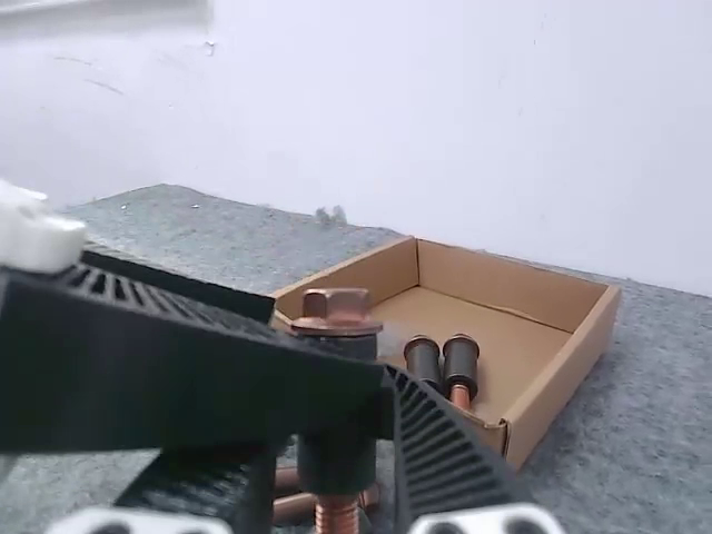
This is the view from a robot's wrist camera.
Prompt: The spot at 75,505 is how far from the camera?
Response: 197 mm

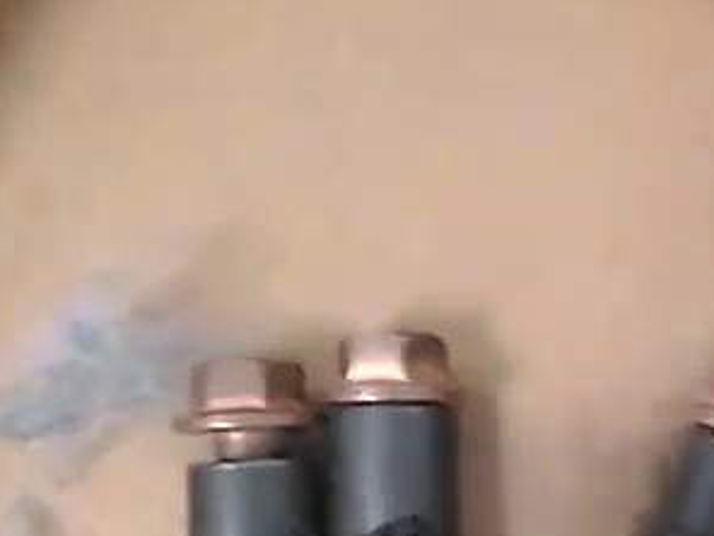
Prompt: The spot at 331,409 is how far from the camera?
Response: 152 mm

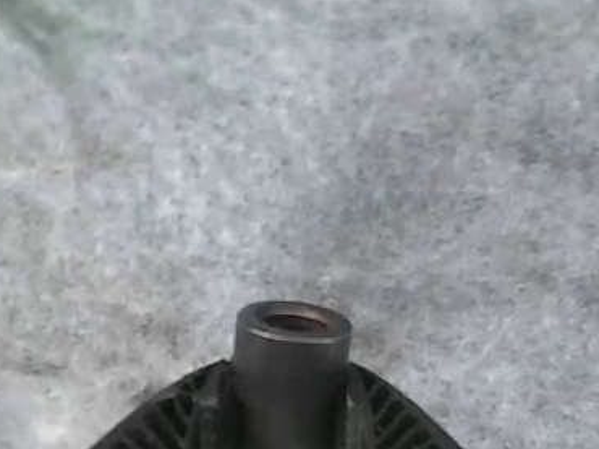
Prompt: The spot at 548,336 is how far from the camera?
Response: 141 mm

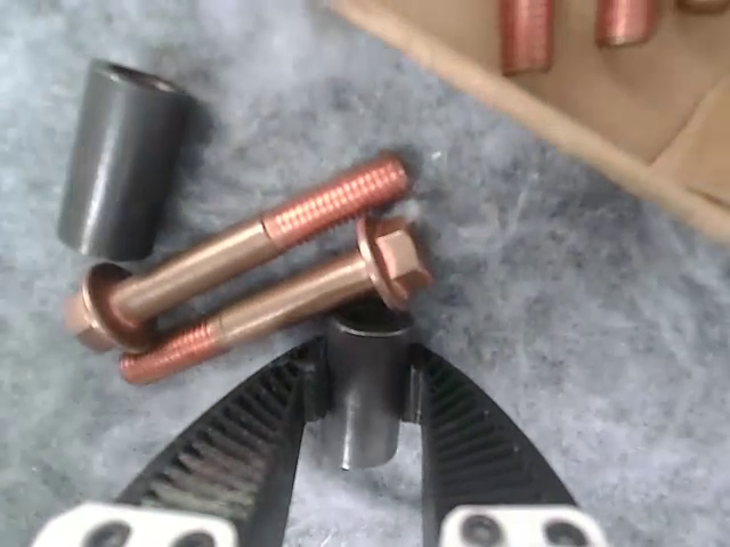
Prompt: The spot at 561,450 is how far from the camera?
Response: 127 mm

